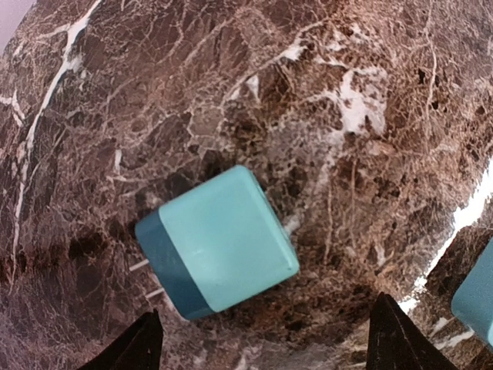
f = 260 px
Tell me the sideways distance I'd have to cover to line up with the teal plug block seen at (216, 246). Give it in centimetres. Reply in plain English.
1.0 cm left, approximately.
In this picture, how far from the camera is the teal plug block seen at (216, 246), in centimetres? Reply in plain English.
I'd say 8.2 cm.
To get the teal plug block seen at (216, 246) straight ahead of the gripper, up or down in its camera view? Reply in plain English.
Up, toward the teal plug block seen at (216, 246).
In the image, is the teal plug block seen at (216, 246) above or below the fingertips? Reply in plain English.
In the image, the teal plug block seen at (216, 246) is above the fingertips.
